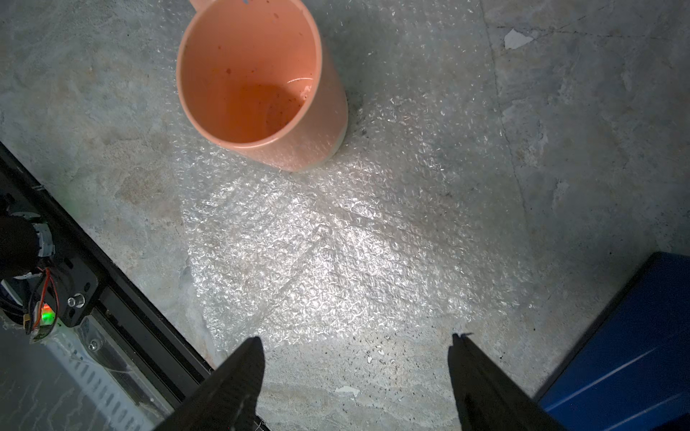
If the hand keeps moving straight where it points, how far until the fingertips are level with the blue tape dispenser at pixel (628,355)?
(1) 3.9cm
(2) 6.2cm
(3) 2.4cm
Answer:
1
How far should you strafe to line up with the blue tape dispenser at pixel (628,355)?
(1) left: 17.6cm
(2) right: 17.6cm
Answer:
2
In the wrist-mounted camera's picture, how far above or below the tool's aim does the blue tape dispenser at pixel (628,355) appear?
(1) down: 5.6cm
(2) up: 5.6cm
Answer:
1
